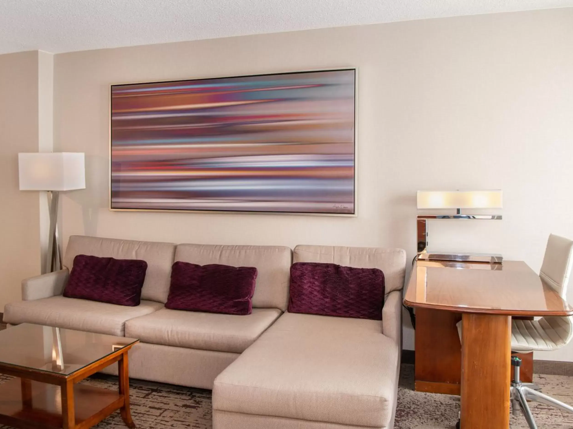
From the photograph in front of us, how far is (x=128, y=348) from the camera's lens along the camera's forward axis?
2761 mm

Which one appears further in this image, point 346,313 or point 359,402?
point 346,313

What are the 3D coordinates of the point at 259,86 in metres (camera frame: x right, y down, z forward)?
(-0.22, -1.02, 3.97)

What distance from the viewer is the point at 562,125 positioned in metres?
3.43

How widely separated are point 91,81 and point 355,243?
2.78 metres

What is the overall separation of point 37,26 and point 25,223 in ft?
5.87

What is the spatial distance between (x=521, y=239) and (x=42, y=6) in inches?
145

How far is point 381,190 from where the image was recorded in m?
3.78

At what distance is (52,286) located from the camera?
400 centimetres

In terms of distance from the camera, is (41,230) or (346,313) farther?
(41,230)

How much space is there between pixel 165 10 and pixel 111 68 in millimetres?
1202

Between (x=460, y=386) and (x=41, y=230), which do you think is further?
(x=41, y=230)

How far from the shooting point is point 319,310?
3.35 m

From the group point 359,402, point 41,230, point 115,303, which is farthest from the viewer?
point 41,230

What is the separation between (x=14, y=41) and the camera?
13.8 ft

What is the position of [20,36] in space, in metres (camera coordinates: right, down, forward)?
(-2.18, -1.46, 4.07)

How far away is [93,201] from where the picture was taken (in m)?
4.54

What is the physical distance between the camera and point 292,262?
12.2ft

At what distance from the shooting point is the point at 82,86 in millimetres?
4528

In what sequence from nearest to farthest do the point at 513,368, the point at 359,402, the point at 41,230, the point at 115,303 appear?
the point at 359,402
the point at 513,368
the point at 115,303
the point at 41,230

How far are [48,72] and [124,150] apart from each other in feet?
3.55

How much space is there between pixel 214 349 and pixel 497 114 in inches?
99.3

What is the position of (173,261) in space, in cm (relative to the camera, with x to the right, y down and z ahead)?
(-89, 37, 393)
